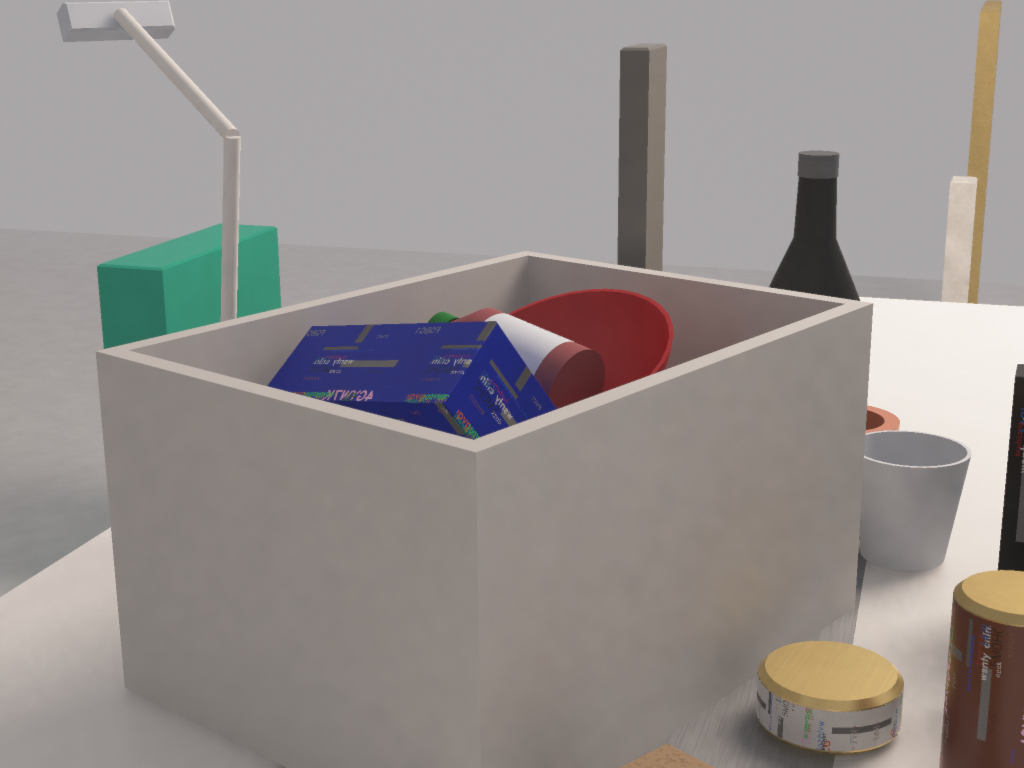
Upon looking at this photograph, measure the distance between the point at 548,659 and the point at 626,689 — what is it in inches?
3.28

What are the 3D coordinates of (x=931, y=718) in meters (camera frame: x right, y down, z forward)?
(0.253, 0.202, 0.897)

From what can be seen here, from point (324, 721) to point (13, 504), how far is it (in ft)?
8.392

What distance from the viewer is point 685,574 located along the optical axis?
33.82 inches

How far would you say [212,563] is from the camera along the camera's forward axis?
0.848 meters

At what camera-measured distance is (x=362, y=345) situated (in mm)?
913

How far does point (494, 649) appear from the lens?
0.730 m

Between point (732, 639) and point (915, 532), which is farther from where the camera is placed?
point (915, 532)

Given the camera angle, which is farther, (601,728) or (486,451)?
(601,728)

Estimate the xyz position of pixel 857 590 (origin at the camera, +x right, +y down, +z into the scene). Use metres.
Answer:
(0.250, 0.150, 1.075)

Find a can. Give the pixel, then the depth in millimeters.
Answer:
(829, 697), 847 millimeters

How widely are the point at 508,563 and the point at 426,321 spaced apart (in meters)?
0.380

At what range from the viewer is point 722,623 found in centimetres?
90.3

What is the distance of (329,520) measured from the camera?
2.534 feet

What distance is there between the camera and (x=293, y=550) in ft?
2.616

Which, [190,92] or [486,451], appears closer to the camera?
[486,451]

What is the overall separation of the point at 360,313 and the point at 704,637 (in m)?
0.327

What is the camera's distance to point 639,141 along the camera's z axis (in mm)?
2216
